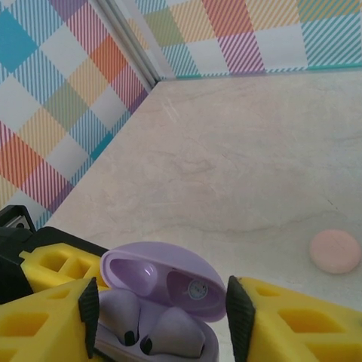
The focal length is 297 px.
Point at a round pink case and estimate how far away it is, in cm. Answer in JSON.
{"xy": [335, 251], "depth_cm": 31.6}
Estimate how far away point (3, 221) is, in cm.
15.3
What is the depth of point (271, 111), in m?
0.52
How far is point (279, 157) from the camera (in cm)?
45.3
